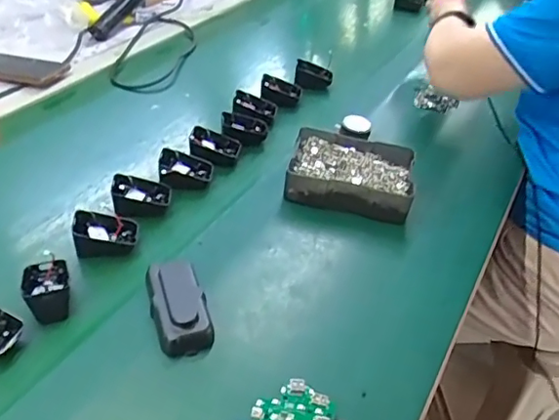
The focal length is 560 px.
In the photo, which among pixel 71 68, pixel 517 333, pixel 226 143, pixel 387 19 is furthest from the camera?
pixel 387 19

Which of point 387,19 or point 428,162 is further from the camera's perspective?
point 387,19

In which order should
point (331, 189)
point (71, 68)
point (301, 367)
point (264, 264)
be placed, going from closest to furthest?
point (301, 367) → point (264, 264) → point (331, 189) → point (71, 68)

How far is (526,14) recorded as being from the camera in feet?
2.42

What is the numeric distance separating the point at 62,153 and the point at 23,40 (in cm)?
31.2

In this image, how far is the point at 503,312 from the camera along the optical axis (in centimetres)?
86.9

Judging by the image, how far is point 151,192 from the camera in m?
0.69

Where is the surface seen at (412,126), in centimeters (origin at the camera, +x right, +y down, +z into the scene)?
(20.6, -12.9, 86.4)

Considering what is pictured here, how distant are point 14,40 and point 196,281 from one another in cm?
75.4

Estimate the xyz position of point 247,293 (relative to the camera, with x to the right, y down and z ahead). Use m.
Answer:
(-0.034, 0.087, 0.580)

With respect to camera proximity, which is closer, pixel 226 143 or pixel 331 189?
pixel 331 189

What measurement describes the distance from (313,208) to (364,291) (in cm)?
13.7

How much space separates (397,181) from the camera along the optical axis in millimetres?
726

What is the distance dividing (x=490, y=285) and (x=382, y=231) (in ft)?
0.94

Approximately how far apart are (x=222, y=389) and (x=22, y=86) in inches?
26.22

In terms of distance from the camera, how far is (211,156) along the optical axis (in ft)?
2.49

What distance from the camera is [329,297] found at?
60.7 centimetres

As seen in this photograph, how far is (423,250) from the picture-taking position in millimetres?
686

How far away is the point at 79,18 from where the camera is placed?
42.02 inches

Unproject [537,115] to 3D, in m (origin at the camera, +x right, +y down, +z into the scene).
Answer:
(0.374, -0.137, 0.808)

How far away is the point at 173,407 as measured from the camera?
476mm

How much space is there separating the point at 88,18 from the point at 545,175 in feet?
2.82
